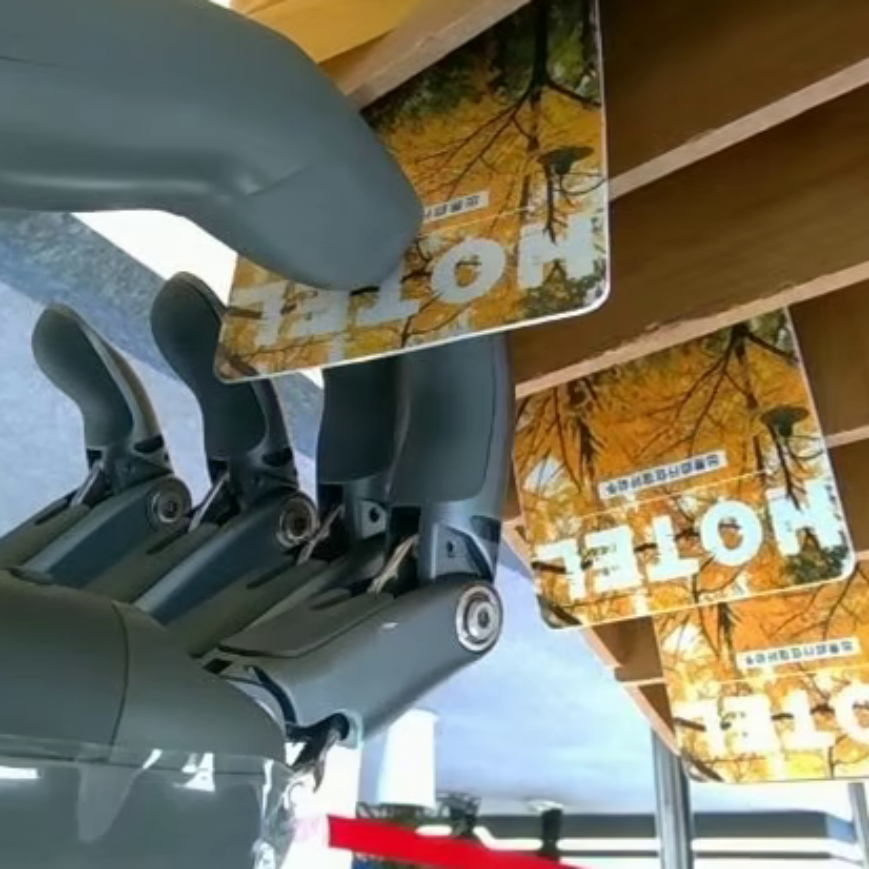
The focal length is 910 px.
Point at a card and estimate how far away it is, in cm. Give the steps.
Position in the image: (674, 463)
Endpoints: (527, 523), (821, 441)
Apparent size = √((821 − 527)² + (523 − 441)²) = 305 px
Real size ≈ 5.1 cm
Distance from the camera = focal length × real size ÷ apparent size = 910 × 5.1 ÷ 305 = 15.2 cm
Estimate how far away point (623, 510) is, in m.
0.153
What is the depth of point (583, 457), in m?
0.159
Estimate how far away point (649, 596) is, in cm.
14.8
